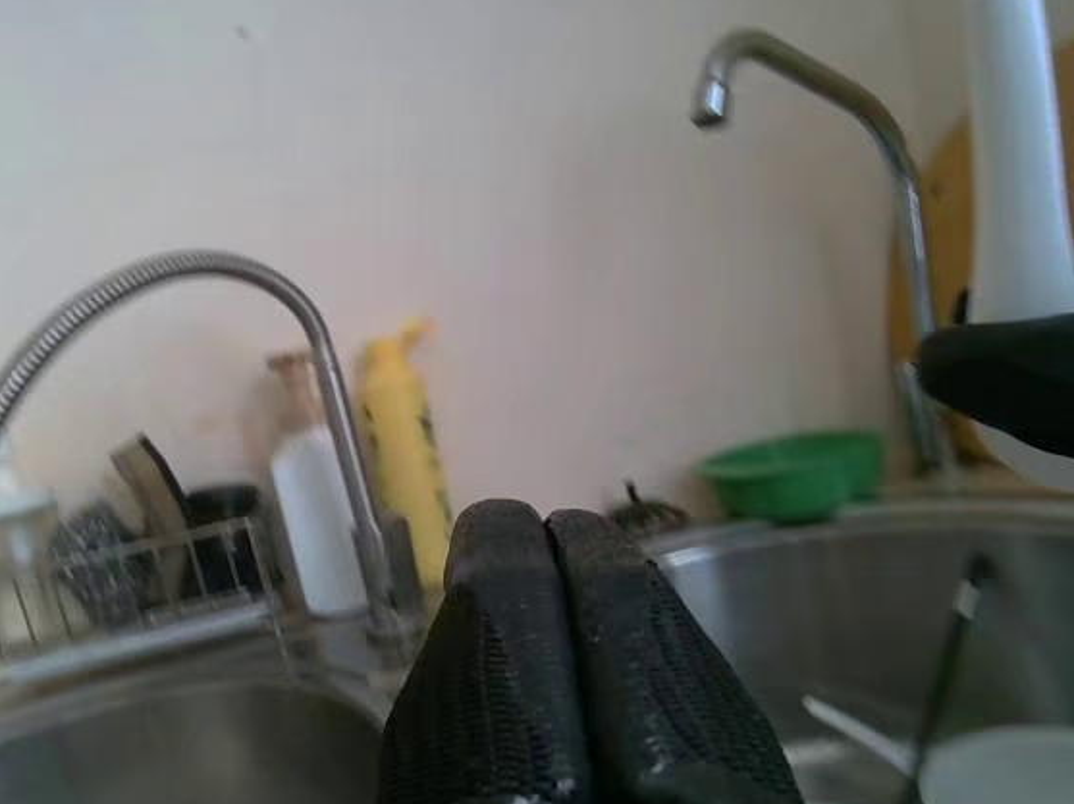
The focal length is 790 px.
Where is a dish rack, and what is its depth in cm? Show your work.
Pixel: (54, 617)
Opposite edges: (110, 548), (129, 660)
Apparent size = sqrt((129 - 110)**2 + (660 - 548)**2) = 114 px
Real size ~ 7.1 cm
Distance = focal length * real size / apparent size = 790 * 7.1 / 114 = 49.2 cm
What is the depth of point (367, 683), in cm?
42.6
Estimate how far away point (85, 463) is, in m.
0.54
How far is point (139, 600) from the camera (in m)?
0.50
